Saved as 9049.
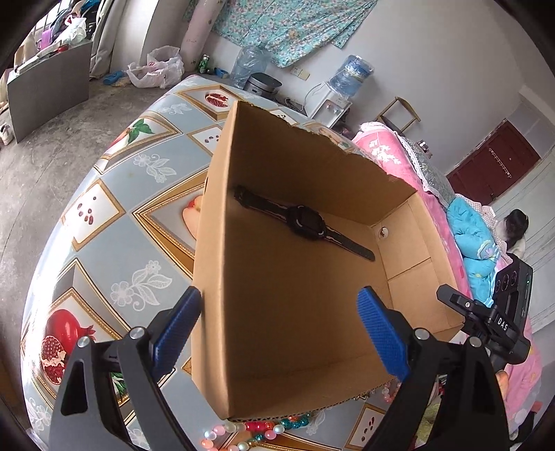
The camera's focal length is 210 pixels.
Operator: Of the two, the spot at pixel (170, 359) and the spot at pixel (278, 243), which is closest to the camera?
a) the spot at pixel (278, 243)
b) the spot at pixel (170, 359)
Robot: b)
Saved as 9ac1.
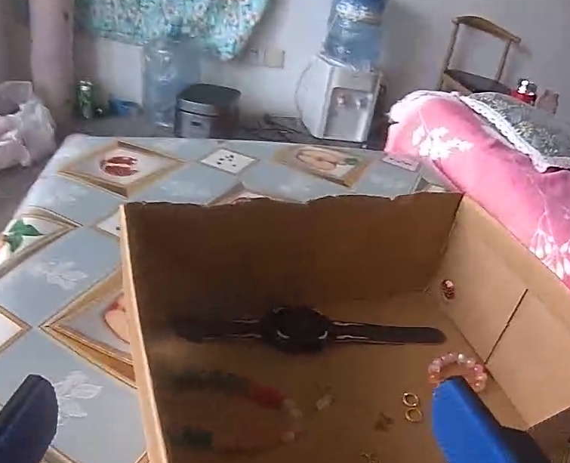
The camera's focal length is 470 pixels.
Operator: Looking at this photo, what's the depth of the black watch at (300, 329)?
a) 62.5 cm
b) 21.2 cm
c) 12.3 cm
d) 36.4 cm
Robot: d)
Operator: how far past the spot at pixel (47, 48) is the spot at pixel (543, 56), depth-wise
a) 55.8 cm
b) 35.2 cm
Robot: a)
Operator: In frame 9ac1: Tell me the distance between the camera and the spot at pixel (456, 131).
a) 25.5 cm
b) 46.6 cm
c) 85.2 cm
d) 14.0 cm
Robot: c)
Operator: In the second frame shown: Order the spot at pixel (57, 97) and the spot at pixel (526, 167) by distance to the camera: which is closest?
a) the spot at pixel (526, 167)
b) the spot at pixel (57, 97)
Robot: a)
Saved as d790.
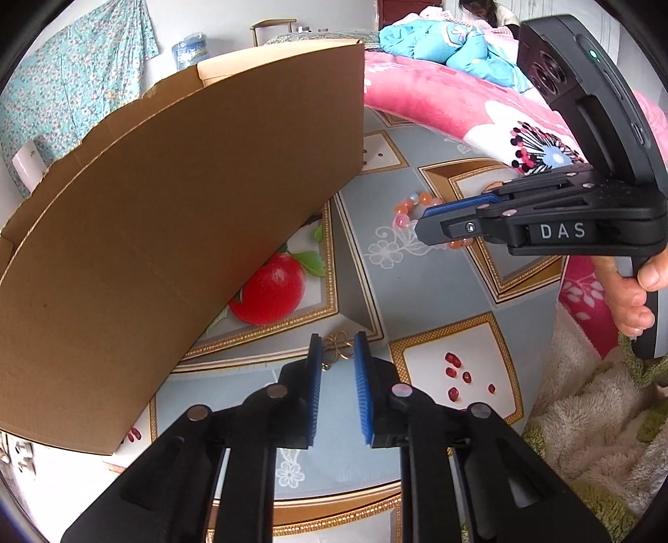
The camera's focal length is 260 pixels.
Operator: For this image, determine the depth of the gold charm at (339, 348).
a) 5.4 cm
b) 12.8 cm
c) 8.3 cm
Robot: b)
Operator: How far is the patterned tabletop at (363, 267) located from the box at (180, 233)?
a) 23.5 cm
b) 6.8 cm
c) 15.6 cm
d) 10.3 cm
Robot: d)
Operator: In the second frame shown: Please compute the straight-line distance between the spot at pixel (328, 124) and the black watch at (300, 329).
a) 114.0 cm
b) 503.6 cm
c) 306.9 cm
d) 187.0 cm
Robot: d)
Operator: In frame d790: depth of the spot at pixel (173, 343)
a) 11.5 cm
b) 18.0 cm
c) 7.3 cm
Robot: a)
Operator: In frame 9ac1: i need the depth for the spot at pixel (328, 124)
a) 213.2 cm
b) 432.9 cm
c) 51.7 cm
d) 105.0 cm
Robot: a)
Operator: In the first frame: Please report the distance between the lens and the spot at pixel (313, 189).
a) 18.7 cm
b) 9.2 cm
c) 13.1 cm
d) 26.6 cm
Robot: d)
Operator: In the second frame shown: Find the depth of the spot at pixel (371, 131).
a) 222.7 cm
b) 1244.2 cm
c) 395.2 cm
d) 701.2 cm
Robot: a)
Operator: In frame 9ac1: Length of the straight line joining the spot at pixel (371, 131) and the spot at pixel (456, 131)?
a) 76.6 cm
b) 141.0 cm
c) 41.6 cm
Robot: b)
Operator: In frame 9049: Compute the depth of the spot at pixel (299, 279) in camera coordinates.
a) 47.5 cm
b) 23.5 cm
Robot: b)
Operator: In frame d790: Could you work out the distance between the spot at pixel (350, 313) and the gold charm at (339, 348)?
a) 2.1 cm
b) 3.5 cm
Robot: a)
